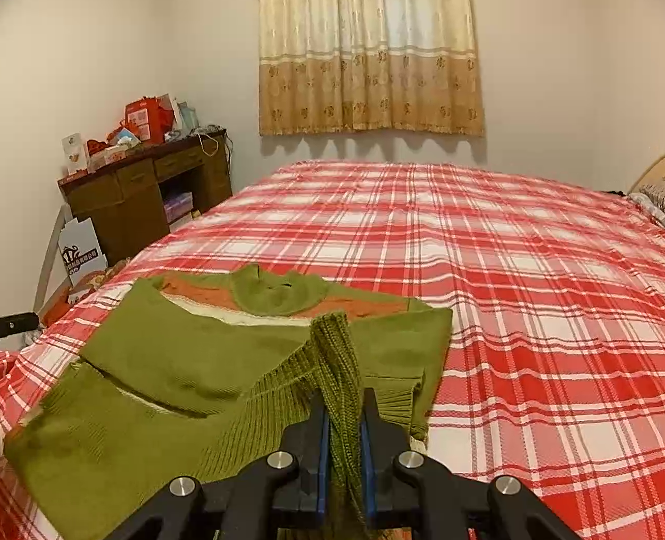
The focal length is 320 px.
### Is pixel (432, 287) less than 20 centimetres away from where the picture was taken? (Y/N)
N

### Who's closer to the camera, pixel (332, 351) or pixel (533, 239)?
pixel (332, 351)

### For this image, is the camera closer to pixel (129, 103) or not, when compared with pixel (407, 458)? (Y/N)
N

### Give an estimate of the distance between pixel (129, 103) and pixel (533, 239). Say it as you would aloud.
two hundred forty-seven centimetres

### Judge whether pixel (498, 83) lies more than 70 centimetres away from the camera. (Y/N)
Y

### What is the depth value of pixel (446, 247)? Say it as you would aloud.
fifty centimetres

### how far pixel (332, 351) from pixel (446, 247)
Say it as you would aloud.
forty-three centimetres

